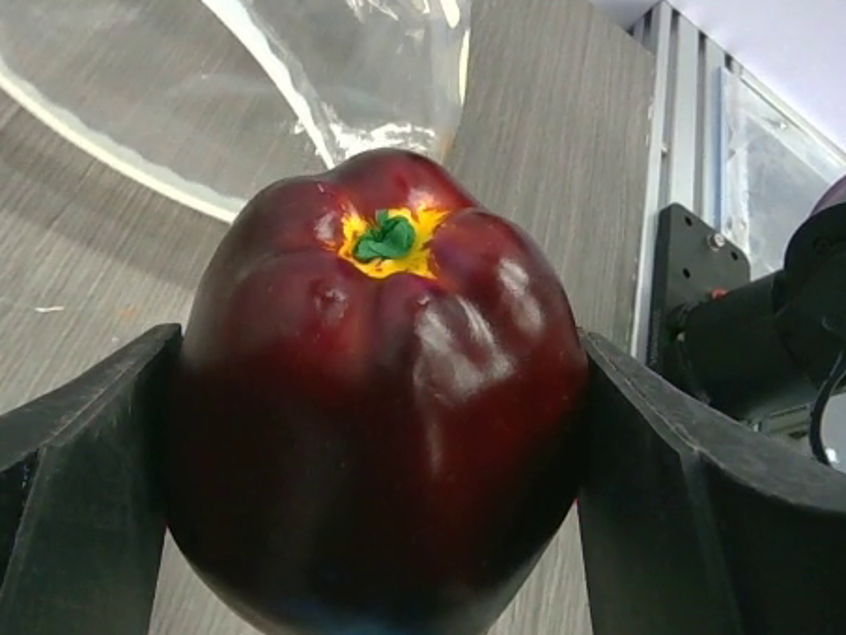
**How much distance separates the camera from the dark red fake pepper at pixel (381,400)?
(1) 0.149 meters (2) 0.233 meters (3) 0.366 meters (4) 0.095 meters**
4

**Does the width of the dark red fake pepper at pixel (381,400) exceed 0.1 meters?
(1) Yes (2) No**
2

